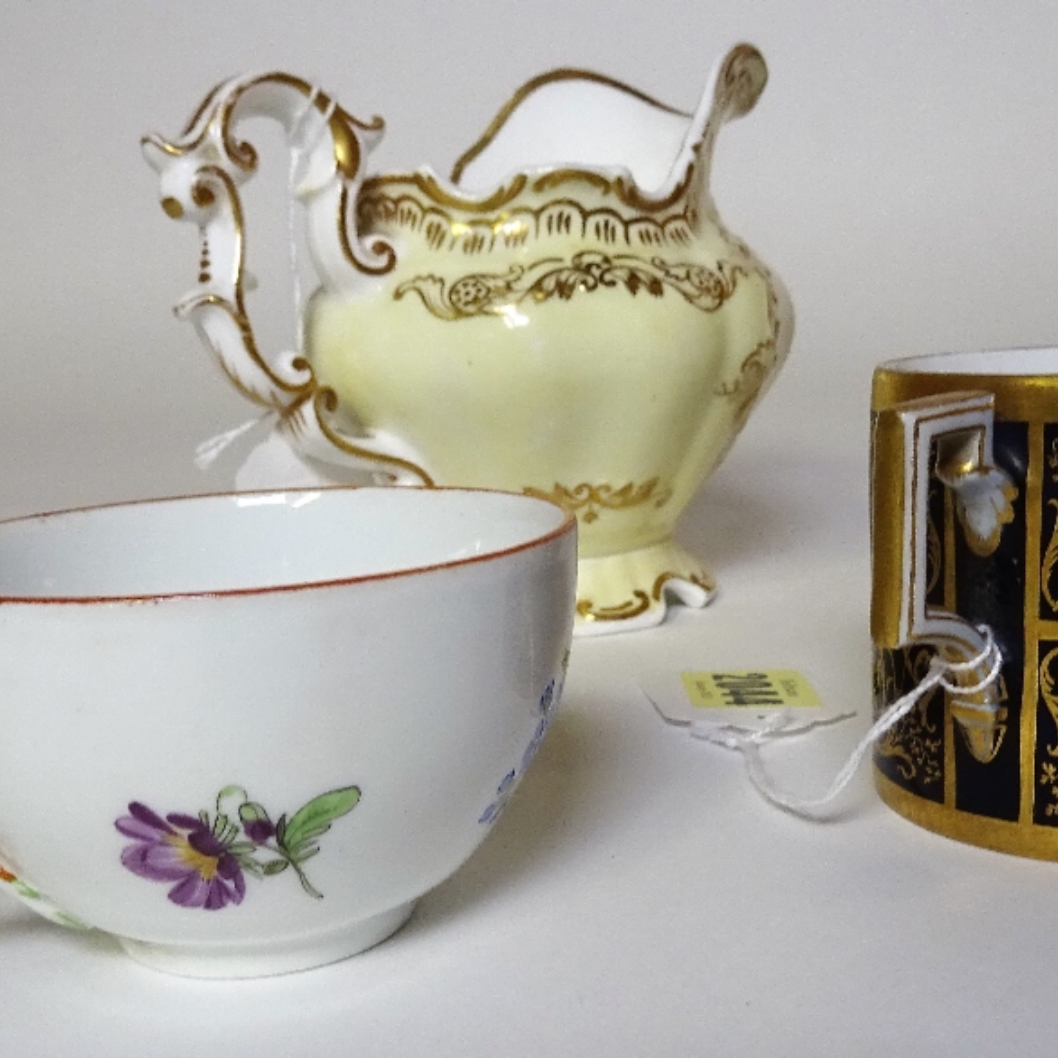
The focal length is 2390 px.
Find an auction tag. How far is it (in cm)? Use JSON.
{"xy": [741, 699], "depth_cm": 38.2}
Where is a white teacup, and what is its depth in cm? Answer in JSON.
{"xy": [204, 712], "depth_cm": 26.2}
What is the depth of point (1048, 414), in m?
0.294
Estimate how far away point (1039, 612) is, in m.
0.299
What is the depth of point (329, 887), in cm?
27.5
